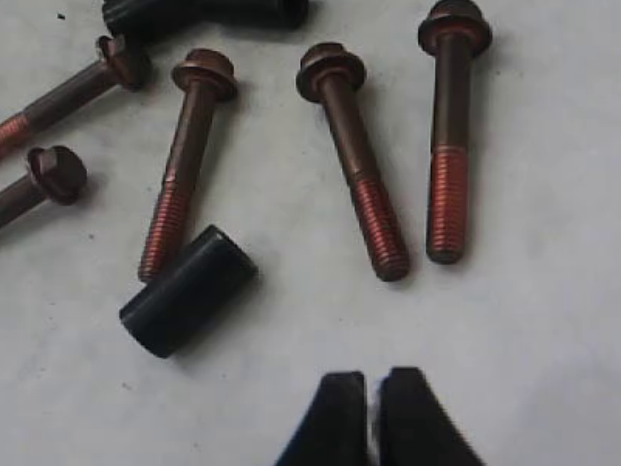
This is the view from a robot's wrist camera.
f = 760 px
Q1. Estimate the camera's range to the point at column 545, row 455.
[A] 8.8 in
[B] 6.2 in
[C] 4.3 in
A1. B

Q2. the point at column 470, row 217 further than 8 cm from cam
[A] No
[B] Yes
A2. B

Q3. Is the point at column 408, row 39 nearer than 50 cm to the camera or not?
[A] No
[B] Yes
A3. B

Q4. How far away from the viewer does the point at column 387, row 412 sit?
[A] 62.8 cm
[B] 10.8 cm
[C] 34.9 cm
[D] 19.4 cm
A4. B

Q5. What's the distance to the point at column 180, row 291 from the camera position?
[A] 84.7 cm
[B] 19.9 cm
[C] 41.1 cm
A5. B

